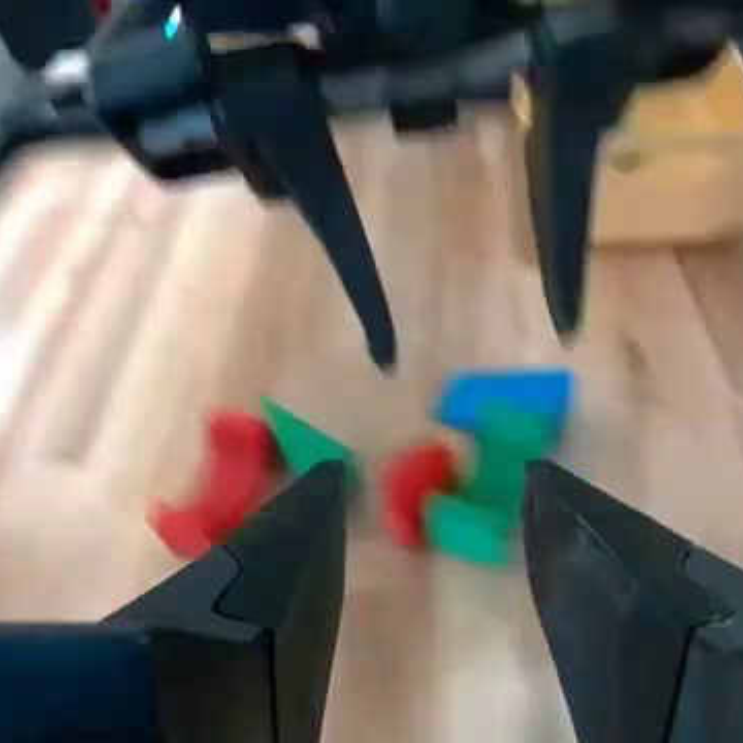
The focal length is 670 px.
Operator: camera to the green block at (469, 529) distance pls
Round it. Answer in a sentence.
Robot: The distance from the camera to the green block at (469, 529) is 10 in.
